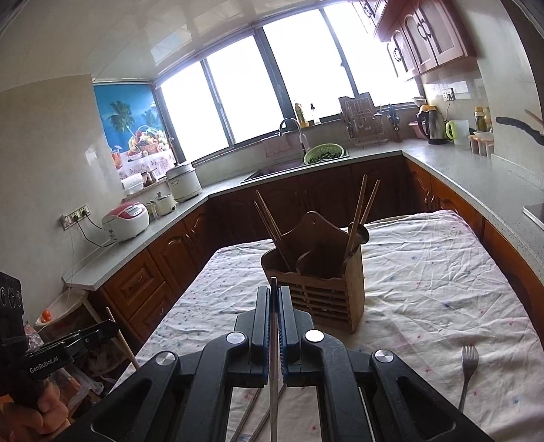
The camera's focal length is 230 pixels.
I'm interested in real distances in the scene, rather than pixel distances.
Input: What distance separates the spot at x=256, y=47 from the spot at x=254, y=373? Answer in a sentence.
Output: The distance of the spot at x=256, y=47 from the spot at x=254, y=373 is about 2.46 meters.
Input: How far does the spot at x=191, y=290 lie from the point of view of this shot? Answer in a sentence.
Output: The distance between the lens and the spot at x=191, y=290 is 0.59 meters.
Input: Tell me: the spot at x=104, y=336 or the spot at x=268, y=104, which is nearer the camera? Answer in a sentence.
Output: Between the spot at x=104, y=336 and the spot at x=268, y=104, the one that comes first in depth is the spot at x=104, y=336.
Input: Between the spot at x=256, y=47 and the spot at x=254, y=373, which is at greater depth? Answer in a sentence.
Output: Between the spot at x=256, y=47 and the spot at x=254, y=373, the more distant from the lens is the spot at x=256, y=47.
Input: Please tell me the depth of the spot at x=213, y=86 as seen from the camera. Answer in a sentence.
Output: The camera's distance to the spot at x=213, y=86 comes out to 2.04 meters.
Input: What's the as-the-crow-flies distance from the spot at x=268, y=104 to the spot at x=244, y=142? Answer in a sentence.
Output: As the crow flies, the spot at x=268, y=104 to the spot at x=244, y=142 is 0.46 meters.
